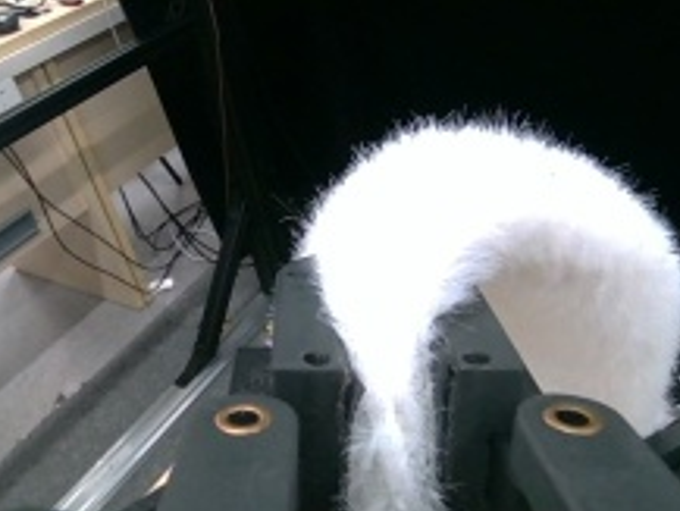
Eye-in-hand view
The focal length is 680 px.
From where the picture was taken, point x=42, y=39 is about 1.4 metres away.
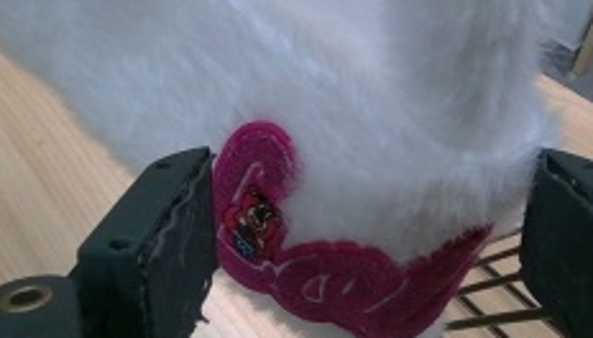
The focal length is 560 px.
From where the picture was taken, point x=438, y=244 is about 0.1 metres away.
